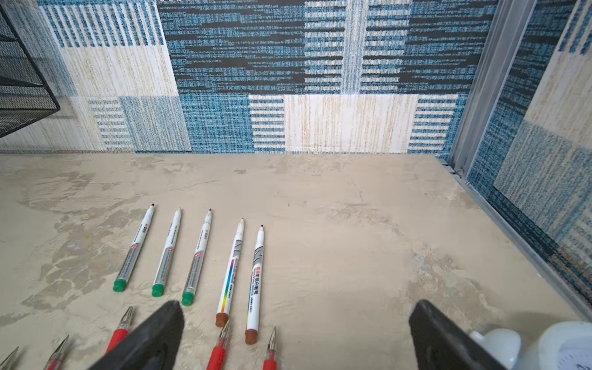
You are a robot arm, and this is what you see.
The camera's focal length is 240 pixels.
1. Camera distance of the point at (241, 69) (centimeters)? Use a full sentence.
The point at (241, 69) has a depth from the camera of 44.6 centimeters.
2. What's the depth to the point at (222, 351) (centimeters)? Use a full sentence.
The camera is separated from the point at (222, 351) by 18.9 centimeters.
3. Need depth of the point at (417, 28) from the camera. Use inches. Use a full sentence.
The point at (417, 28) lies at roughly 15.3 inches from the camera.
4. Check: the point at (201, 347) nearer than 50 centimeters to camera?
Yes.
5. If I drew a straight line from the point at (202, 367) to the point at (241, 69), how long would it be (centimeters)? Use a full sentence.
distance from the point at (202, 367) to the point at (241, 69) is roughly 42.6 centimeters
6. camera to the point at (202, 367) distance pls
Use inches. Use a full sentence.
The point at (202, 367) lies at roughly 7.4 inches from the camera.
